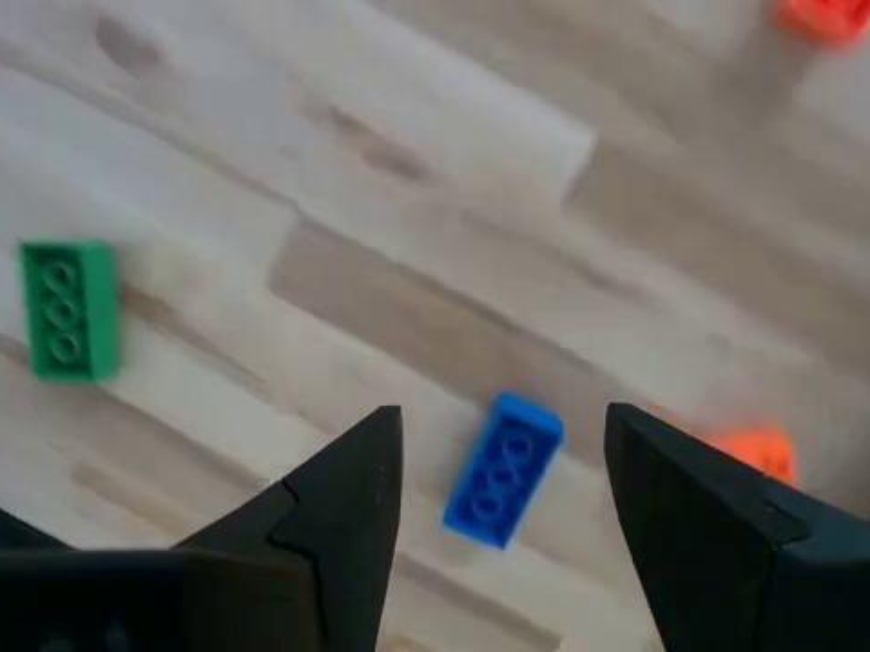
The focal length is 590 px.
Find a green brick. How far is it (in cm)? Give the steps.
Location: (66, 312)
Endpoints: (70, 241), (70, 383)
Size in the image = 383 - 241 = 142 px
Physical size ~ 6.5 cm
Distance = focal length * physical size / size in the image = 590 * 6.5 / 142 = 27.0 cm
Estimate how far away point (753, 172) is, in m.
0.249
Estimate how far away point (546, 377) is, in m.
0.276
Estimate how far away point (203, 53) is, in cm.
25.5
